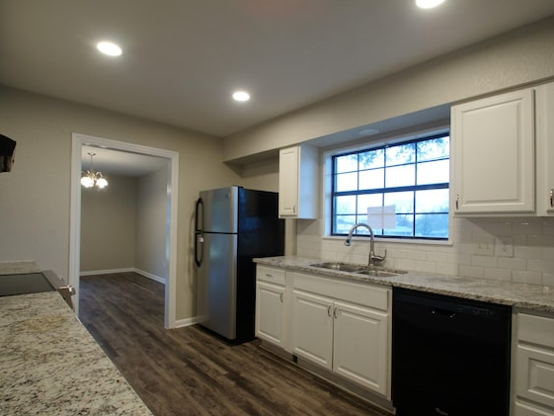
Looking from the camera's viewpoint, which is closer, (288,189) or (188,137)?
(288,189)

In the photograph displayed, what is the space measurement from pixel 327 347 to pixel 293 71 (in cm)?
219

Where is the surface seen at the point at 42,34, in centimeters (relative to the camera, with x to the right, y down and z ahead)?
(-148, -110, 193)

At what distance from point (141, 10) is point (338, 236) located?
2.49 metres

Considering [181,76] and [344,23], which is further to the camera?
[181,76]

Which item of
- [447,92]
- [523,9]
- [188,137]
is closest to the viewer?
[523,9]

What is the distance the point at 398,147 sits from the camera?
111 inches

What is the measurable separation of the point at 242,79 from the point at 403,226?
1886mm

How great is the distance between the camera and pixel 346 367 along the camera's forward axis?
2.31m

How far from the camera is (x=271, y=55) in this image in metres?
2.16

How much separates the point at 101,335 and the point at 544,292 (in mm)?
4020

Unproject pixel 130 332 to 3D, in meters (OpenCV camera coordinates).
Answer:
(-1.70, 1.45, 3.54)

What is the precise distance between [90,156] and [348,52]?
16.6 feet

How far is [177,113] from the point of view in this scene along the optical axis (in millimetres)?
3290

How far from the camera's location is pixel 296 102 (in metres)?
2.97

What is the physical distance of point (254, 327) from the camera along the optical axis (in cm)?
342

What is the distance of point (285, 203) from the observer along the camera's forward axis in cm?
329

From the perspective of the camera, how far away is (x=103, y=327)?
146 inches

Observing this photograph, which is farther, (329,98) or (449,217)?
(329,98)

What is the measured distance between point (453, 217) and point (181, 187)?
2.97 m

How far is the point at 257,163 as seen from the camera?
13.7ft

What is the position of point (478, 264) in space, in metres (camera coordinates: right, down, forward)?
(1.44, 0.40, 2.18)

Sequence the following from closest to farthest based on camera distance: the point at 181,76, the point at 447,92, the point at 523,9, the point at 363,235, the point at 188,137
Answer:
1. the point at 523,9
2. the point at 447,92
3. the point at 181,76
4. the point at 363,235
5. the point at 188,137
